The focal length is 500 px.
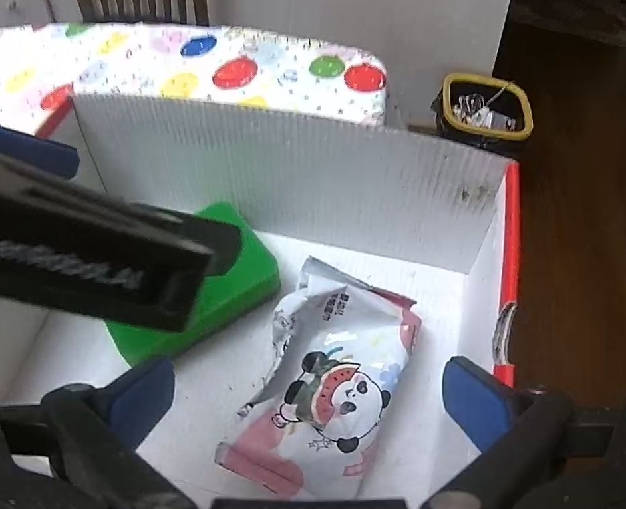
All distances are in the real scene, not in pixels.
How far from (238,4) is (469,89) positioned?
64.3cm

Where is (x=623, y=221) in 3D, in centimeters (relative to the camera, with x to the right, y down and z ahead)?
(95.0, -9.9, 130.1)

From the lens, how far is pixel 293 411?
250mm

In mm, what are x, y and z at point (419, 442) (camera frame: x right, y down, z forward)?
(60, 106, 263)

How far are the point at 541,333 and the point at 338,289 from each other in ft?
3.351

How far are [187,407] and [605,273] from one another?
127.2 cm

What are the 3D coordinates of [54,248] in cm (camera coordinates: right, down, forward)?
(-5.0, -0.1, 8.7)

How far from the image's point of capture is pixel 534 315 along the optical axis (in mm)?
1133

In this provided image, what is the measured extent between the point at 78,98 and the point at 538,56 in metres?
1.996

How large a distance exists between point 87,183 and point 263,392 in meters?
0.196

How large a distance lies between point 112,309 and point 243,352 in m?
0.203

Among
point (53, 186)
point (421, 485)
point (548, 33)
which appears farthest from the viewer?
point (548, 33)

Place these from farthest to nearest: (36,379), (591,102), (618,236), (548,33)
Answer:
(548,33), (591,102), (618,236), (36,379)

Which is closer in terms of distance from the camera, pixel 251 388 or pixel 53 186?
pixel 53 186

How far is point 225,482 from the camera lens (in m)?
0.248

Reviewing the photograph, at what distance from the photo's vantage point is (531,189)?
1.366 meters

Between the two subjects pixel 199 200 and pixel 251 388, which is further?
pixel 199 200

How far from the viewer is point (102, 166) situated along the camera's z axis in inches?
13.05

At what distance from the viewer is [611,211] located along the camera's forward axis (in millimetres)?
1322

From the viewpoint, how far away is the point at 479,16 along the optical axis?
108.4 centimetres

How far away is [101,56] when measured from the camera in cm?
48.9

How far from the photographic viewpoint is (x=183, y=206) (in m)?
0.344

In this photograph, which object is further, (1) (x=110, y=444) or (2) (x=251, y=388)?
(2) (x=251, y=388)
